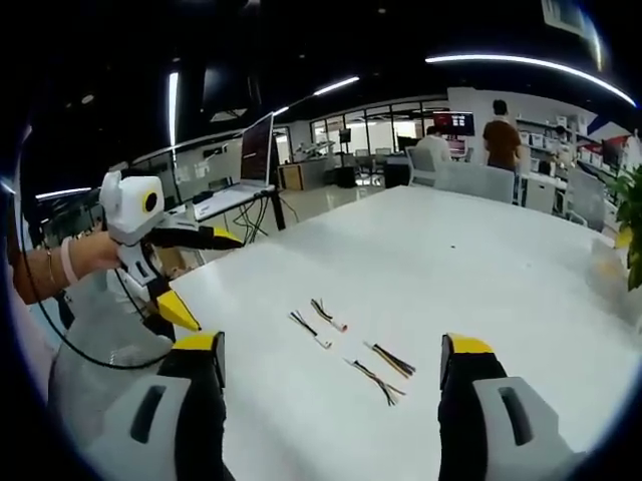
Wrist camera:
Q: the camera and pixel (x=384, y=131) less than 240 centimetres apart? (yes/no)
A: No.
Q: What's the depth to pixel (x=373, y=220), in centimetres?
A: 68.5 centimetres.
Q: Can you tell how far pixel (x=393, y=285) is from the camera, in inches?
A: 14.8 inches.
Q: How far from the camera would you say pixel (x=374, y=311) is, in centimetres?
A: 32.3 centimetres.
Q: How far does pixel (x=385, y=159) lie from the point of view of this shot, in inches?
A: 156.7 inches.
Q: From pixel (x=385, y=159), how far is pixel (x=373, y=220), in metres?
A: 3.829 metres.
